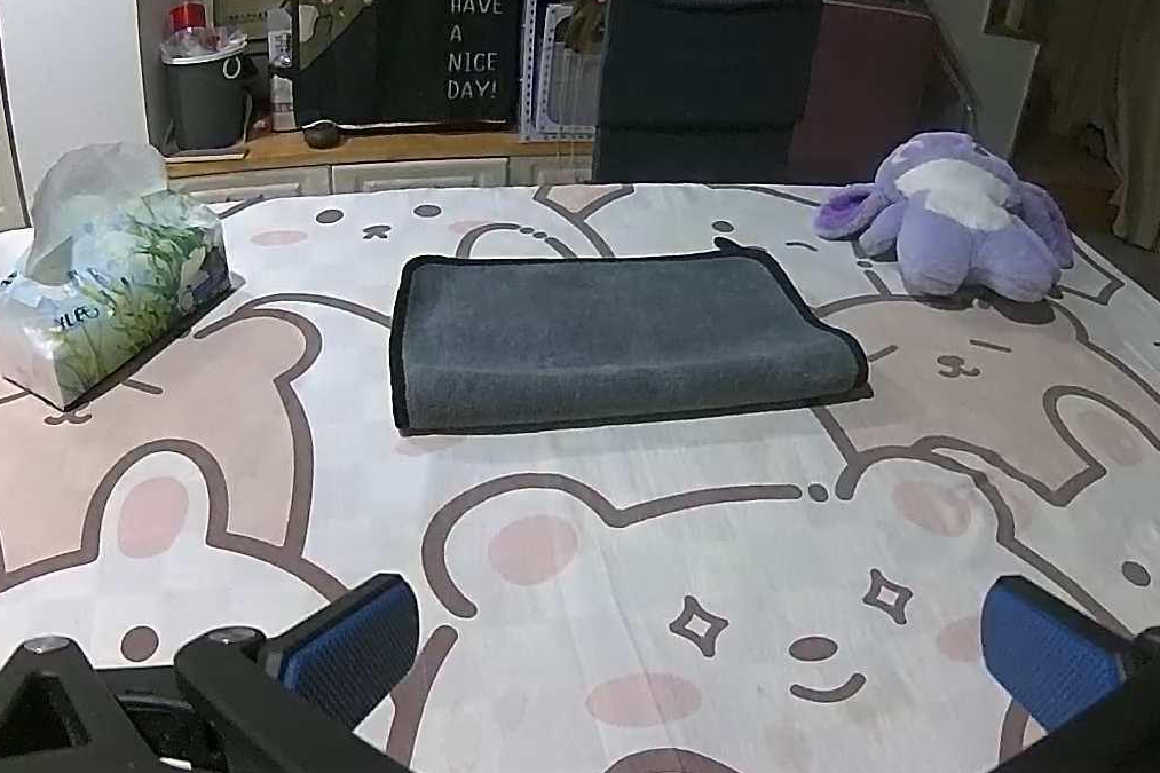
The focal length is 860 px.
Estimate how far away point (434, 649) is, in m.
0.36
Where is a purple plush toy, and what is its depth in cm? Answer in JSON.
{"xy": [961, 230], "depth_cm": 68.0}
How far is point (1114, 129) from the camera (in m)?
2.91
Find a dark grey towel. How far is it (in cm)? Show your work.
Position in the image: (617, 341)
Edge pixels: (389, 348), (834, 326)
Span in the image = √((834 − 389)² + (348 − 326)²) = 446 px
Physical span ≈ 30.6 cm
Depth = focal length × physical span ÷ span in the image = 860 × 30.6 ÷ 446 = 59.0 cm
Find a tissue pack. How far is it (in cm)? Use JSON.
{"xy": [108, 293], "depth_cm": 44.9}
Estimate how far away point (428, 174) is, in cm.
216.7
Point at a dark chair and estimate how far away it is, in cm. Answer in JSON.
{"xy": [709, 81], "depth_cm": 138.8}
